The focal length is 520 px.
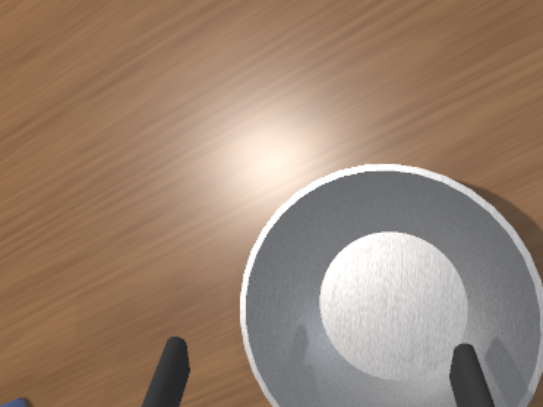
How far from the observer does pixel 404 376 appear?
0.861 feet

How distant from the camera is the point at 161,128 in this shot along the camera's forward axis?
322 millimetres

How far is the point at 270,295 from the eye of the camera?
270 mm

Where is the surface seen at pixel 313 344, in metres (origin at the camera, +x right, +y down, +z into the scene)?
(0.023, 0.075, 0.275)

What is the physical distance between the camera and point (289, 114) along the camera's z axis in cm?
29.3

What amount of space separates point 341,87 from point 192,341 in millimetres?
171

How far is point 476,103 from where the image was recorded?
0.840ft

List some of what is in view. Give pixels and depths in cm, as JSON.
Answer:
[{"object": "bowl", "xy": [390, 314], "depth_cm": 26.6}]

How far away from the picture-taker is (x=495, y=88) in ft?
0.829

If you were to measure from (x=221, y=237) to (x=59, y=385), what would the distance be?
0.151m

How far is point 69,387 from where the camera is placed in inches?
13.52

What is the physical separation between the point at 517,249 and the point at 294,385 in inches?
5.00

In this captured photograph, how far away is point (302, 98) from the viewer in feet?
0.951

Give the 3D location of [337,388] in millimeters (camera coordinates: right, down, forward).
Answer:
(34, 95, 266)
